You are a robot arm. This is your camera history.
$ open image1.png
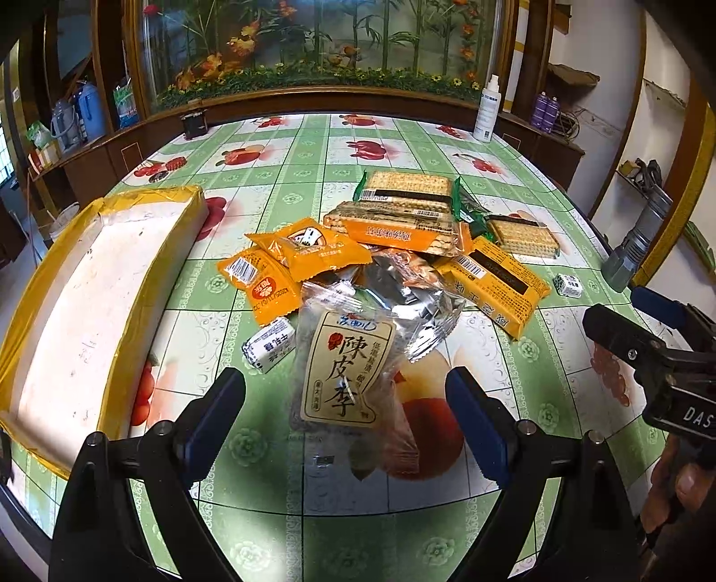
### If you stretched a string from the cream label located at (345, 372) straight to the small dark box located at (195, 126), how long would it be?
about 63.6 cm

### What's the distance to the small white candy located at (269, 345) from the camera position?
about 15.5 cm

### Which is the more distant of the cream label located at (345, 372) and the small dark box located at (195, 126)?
the small dark box

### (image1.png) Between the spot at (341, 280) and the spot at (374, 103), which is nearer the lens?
the spot at (341, 280)

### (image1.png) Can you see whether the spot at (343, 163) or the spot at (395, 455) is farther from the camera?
the spot at (343, 163)

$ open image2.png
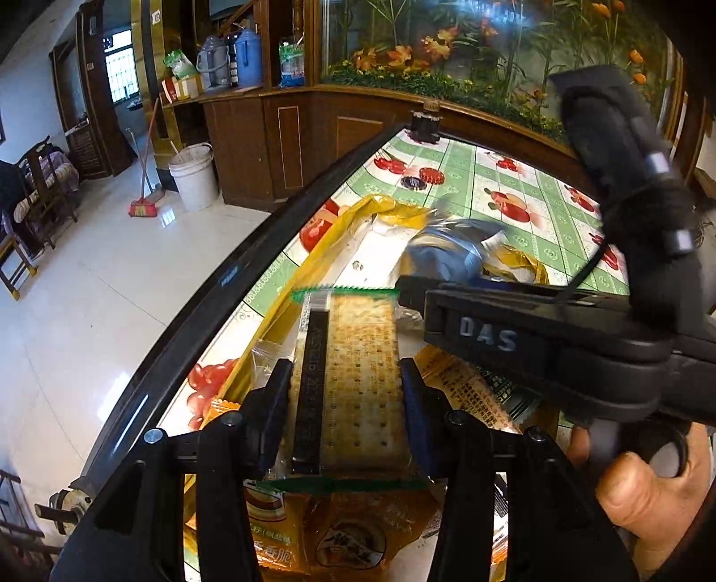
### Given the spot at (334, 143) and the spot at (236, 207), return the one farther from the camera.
the spot at (236, 207)

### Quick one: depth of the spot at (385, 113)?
about 104.2 cm

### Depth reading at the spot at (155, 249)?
about 137.1 cm

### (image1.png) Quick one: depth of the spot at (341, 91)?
about 97.1 cm

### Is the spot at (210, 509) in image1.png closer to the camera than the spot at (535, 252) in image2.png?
yes

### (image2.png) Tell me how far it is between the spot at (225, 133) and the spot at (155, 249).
about 79.1 cm

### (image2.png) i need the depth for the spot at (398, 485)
about 7.8 cm

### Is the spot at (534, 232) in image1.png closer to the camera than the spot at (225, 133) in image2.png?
yes

